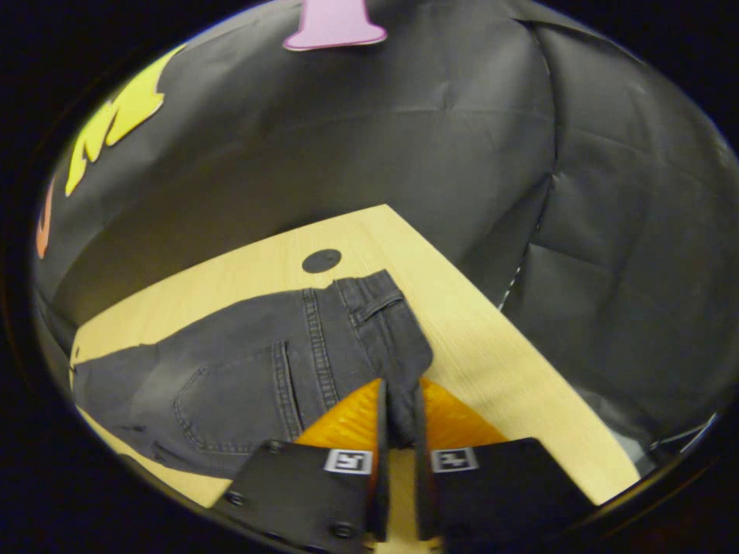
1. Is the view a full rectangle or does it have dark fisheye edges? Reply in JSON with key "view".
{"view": "fisheye, dark edges"}
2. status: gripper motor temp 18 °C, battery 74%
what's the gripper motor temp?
18 °C
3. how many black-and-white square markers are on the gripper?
two
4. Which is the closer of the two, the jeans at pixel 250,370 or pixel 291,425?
pixel 291,425
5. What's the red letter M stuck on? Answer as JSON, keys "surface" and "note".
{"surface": "black sheet behind the table", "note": "the M is yellow, not red"}
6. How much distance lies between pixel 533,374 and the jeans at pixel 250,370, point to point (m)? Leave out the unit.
0.217
